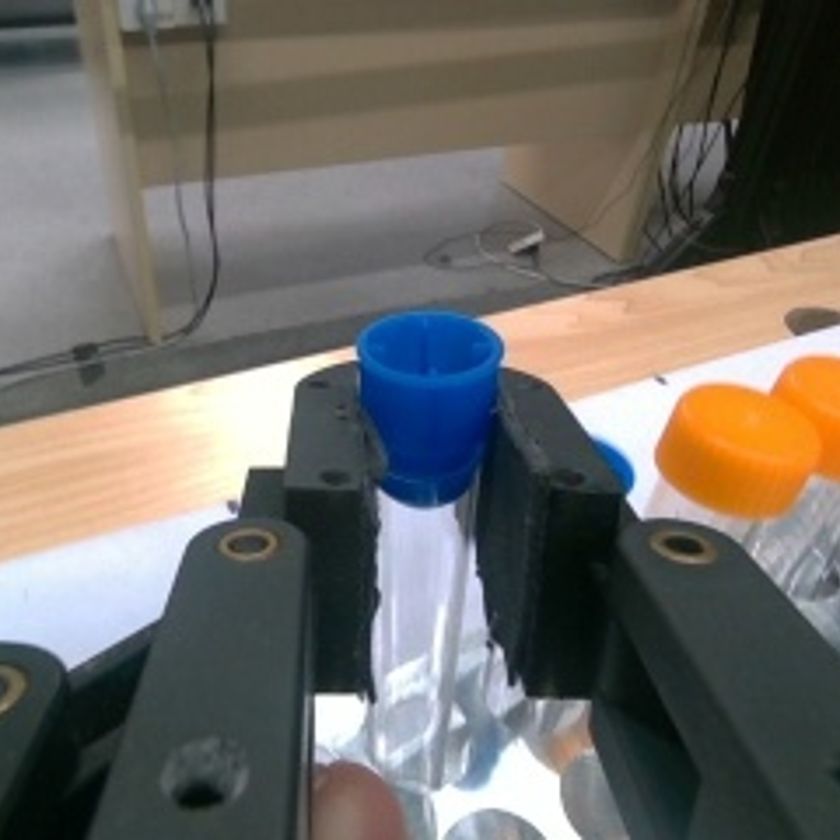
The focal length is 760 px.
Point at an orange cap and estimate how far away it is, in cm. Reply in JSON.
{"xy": [740, 446], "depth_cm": 10.9}
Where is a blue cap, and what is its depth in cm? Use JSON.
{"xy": [428, 351], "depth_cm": 11.9}
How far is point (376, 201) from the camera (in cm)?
219.1
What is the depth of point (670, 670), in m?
0.062
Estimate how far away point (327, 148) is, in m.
1.476
